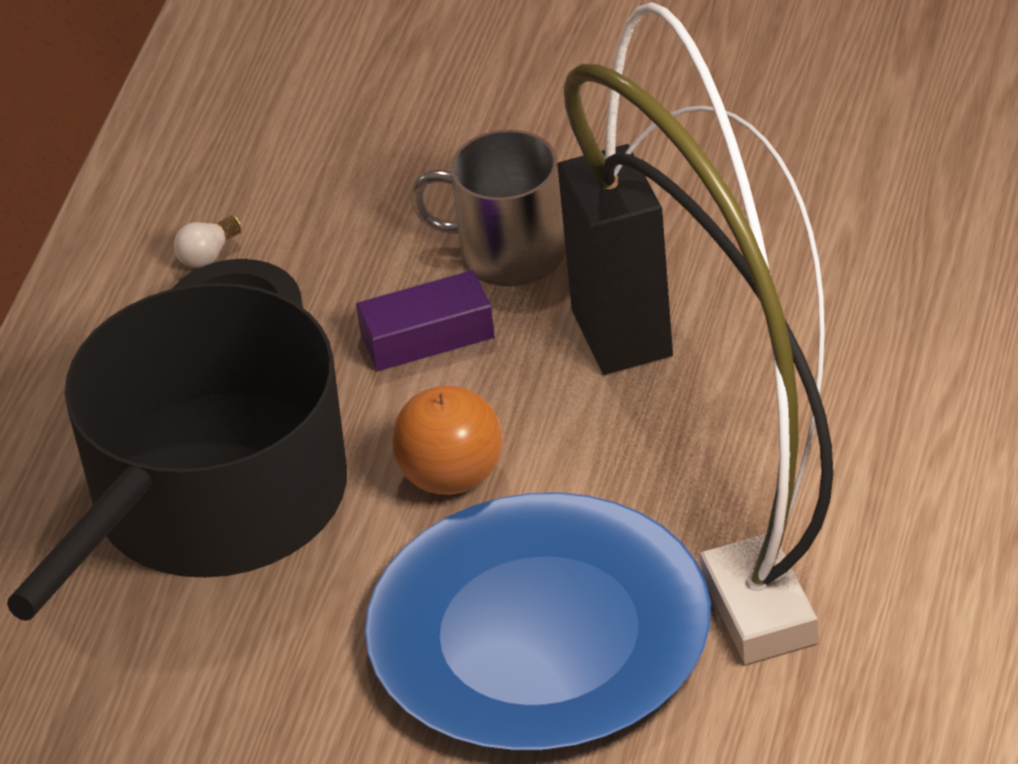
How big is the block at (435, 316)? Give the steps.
True size ~ 10.1 cm
Edges: (363, 338), (488, 302)
Apparent size = sqrt((488 - 363)**2 + (338 - 302)**2) = 130 px
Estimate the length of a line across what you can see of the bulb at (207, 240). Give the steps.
True size ~ 5.9 cm
Edges: (175, 252), (241, 228)
Apparent size = sqrt((241 - 175)**2 + (252 - 228)**2) = 70 px
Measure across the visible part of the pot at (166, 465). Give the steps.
True size ~ 21.6 cm
Edges: (131, 304), (191, 576)
Apparent size = sqrt((191 - 131)**2 + (576 - 304)**2) = 279 px
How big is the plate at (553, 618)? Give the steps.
True size ~ 24.8 cm
Edges: (367, 646), (708, 595)
Apparent size = sqrt((708 - 367)**2 + (646 - 595)**2) = 345 px
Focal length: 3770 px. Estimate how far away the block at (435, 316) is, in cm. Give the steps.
Depth = focal length * true size / apparent size = 3770 * 10.1 / 130 = 292.9 cm
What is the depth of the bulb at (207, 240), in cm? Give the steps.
Depth = focal length * true size / apparent size = 3770 * 5.9 / 70 = 317.8 cm
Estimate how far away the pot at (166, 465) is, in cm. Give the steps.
Depth = focal length * true size / apparent size = 3770 * 21.6 / 279 = 291.9 cm
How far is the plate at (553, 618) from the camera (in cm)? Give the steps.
Depth = focal length * true size / apparent size = 3770 * 24.8 / 345 = 271.0 cm
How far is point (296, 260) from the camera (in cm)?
304.0
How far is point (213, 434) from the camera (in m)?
2.898
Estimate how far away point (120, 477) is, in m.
2.711
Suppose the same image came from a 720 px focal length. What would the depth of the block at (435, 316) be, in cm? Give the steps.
Depth = focal length * true size / apparent size = 720 * 10.1 / 130 = 55.9 cm
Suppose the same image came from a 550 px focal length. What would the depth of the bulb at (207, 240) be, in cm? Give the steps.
Depth = focal length * true size / apparent size = 550 * 5.9 / 70 = 46.4 cm
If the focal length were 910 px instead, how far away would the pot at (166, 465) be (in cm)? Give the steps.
Depth = focal length * true size / apparent size = 910 * 21.6 / 279 = 70.5 cm
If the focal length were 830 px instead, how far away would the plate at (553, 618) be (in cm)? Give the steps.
Depth = focal length * true size / apparent size = 830 * 24.8 / 345 = 59.7 cm
